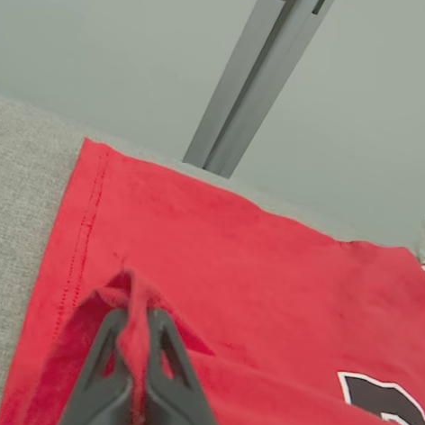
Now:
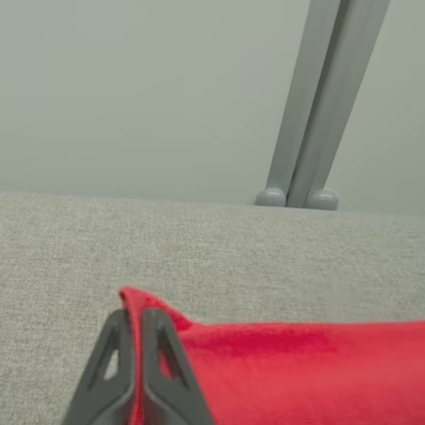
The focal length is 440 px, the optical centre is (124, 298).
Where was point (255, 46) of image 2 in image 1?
[198, 28]
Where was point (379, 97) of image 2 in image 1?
[289, 110]
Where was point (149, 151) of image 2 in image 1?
[84, 96]
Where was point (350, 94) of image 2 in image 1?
[267, 99]
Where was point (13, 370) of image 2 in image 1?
out of view
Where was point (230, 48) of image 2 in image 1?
[176, 22]
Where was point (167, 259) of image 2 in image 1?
[63, 152]
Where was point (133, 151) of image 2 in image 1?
[69, 92]
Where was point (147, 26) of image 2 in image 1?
out of view
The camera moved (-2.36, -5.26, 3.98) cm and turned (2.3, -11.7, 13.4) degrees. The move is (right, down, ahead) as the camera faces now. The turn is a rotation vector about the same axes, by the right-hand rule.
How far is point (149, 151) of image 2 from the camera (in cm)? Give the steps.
Same point in image 1: (84, 96)
Lens distortion: small
Corrected for the turn = (84, 96) rotated by (-2.3, 11.7, -13.4) degrees = (131, 122)
Parallax in y = 122 - 151 = -29 px
Pixels from centre = 122 - 298 = -176 px
Depth = (focal length * move down - pixels from centre * move ahead) / parallax = (440 * (-5.26) - (-176) * 3.98) / (-29) = (-2314.4 - (-700.48)) / (-29) = -1613.92 / (-29) = 55.7 cm
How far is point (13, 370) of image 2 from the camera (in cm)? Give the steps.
Same point in image 1: out of view, so can't triangulate
Estimated depth: about 17.4 cm
